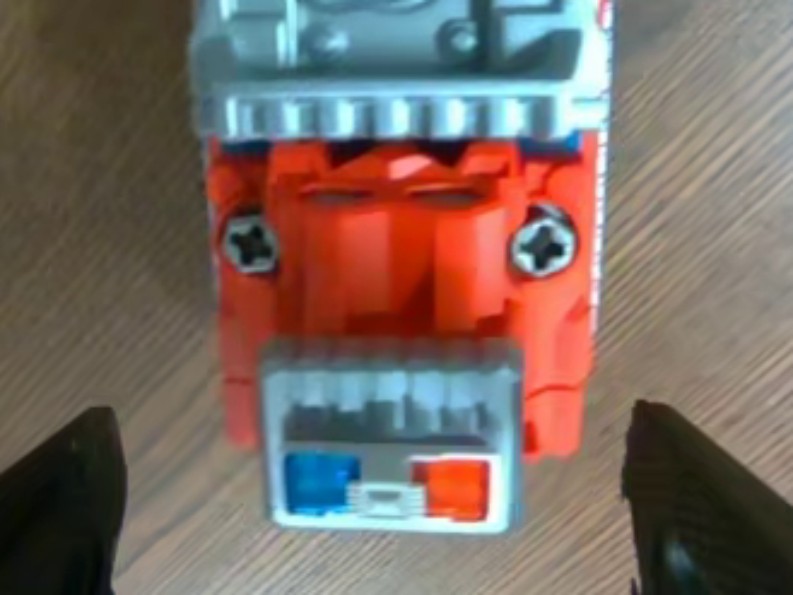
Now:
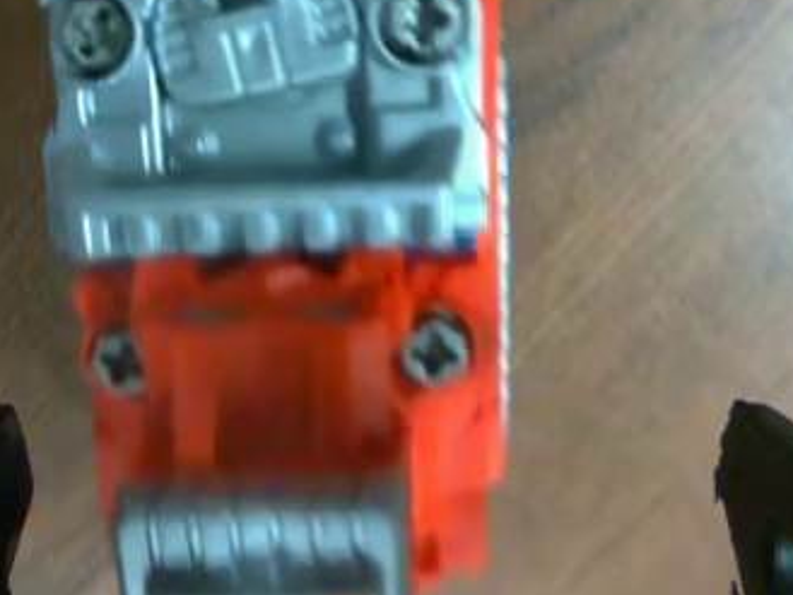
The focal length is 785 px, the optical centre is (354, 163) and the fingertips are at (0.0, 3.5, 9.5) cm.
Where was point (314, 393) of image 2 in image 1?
[435, 273]
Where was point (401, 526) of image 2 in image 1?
[517, 393]
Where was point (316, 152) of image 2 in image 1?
[439, 51]
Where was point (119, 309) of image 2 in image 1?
[250, 192]
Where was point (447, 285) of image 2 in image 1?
[555, 182]
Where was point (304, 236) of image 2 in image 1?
[430, 126]
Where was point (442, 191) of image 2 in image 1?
[562, 89]
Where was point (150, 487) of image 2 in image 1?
[290, 343]
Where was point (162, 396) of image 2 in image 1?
[294, 268]
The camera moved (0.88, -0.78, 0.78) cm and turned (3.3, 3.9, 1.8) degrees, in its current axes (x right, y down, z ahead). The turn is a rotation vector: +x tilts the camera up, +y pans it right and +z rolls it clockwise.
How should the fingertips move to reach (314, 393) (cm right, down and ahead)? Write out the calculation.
Same point in image 1: (435, 273)
Lens distortion: small
With the camera's turn undone = (435, 273) rotated by (-3.3, -3.9, -1.8) degrees = (386, 317)
Shift in y = 317 - 393 = -76 px
Pixels from centre = 317 - 163 = 154 px
Depth = (focal length * move down - pixels from centre * move ahead) / shift = (785 * (-0.78) - 154 * 0.78) / (-76) = (-612.3 - 120.12) / (-76) = -732.42 / (-76) = 9.6 cm
Right of the camera = (x - centre x) * depth / focal length = (314 - 354) * 9.6 / 785 = -0.5 cm
Down from the camera = (y - centre y) * depth / focal length = (393 - 163) * 9.6 / 785 = 2.8 cm
From the fingertips = (right, down, depth) - fingertips = (-0.5, 2.8, 9.6) - (0.0, 3.5, 9.5) = (-0.5, -0.7, 0.1) cm
Is that point where the fingertips would close? yes
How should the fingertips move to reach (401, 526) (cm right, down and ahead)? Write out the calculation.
Same point in image 1: (517, 393)
Lens distortion: small
With the camera's turn undone = (517, 393) rotated by (-3.3, -3.9, -1.8) degrees = (472, 435)
Shift in y = 435 - 526 = -91 px
Pixels from centre = 435 - 163 = 272 px
Depth = (focal length * move down - pixels from centre * move ahead) / shift = (785 * (-0.78) - 272 * 0.78) / (-91) = (-612.3 - 212.16) / (-91) = -824.46 / (-91) = 9.1 cm
Right of the camera = (x - centre x) * depth / focal length = (401 - 354) * 9.1 / 785 = 0.5 cm
Down from the camera = (y - centre y) * depth / focal length = (526 - 163) * 9.1 / 785 = 4.2 cm
From the fingertips = (right, down, depth) - fingertips = (0.5, 4.2, 9.1) - (0.0, 3.5, 9.5) = (0.5, 0.7, -0.4) cm
Is that point where the fingertips would close? yes
